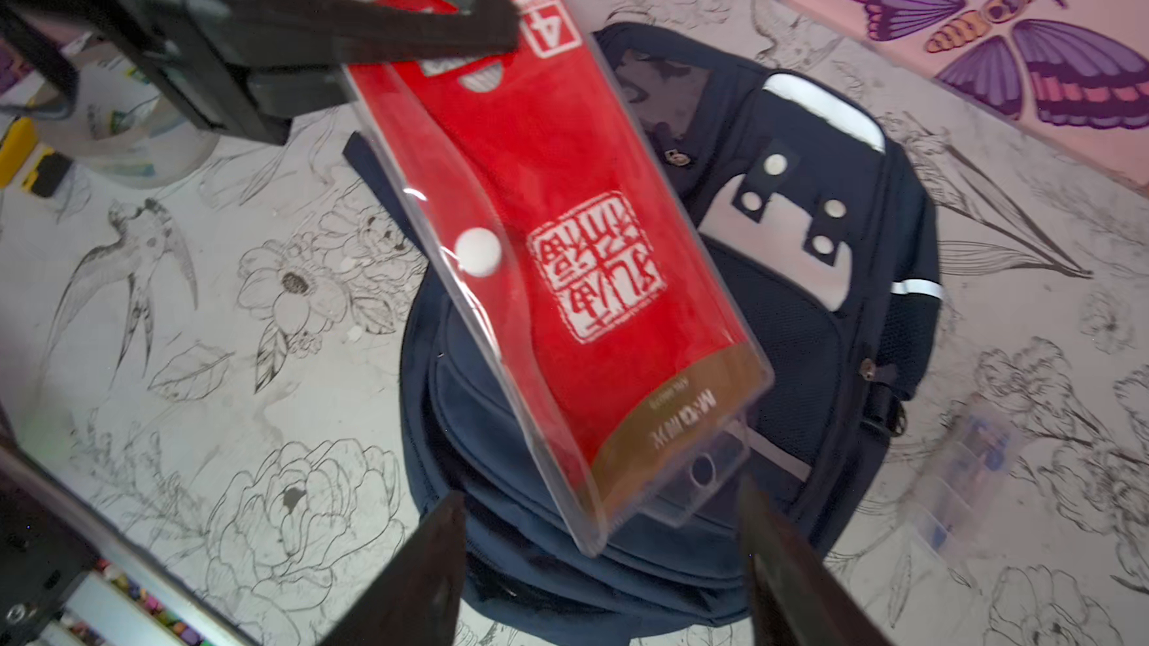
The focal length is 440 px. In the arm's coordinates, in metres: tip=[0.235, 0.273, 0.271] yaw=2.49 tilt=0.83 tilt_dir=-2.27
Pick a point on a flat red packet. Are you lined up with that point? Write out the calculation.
Flat red packet: at (581, 264)
Going straight down, the gripper lands at: (589, 502)
Error right in the image ≈ -0.004 m
Error up in the image ≈ 0.061 m
Image right, in the arm's axes = (cos(yaw), sin(yaw)) = (cos(2.49), sin(2.49)) = (-0.795, 0.606)
Image up, in the arm's axes = (-sin(yaw), cos(yaw)) = (-0.606, -0.795)
Move = error right × image right + error up × image up = -0.004 × (-0.795, 0.606) + 0.061 × (-0.606, -0.795) = (-0.034, -0.051) m
Target = tip + move = (0.235, 0.273) + (-0.034, -0.051) = (0.201, 0.222) m
Distance to move = √((-0.034)² + (-0.051)²) = 0.061 m
Lined up (within 0.02 m)? 0.061 ≥ 0.02, so no
